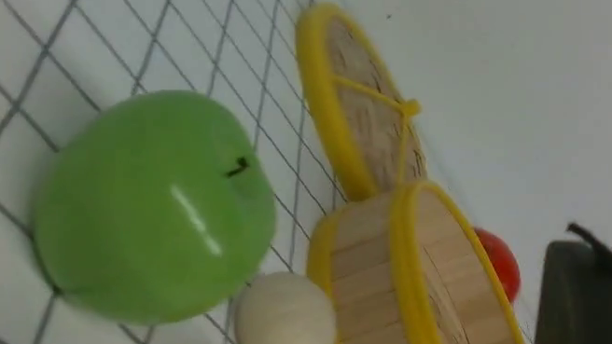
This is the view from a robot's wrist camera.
Prompt: Please check if the green apple at x=152, y=197's width goes beyond 37 millimeters. (Y/N)
Response: Y

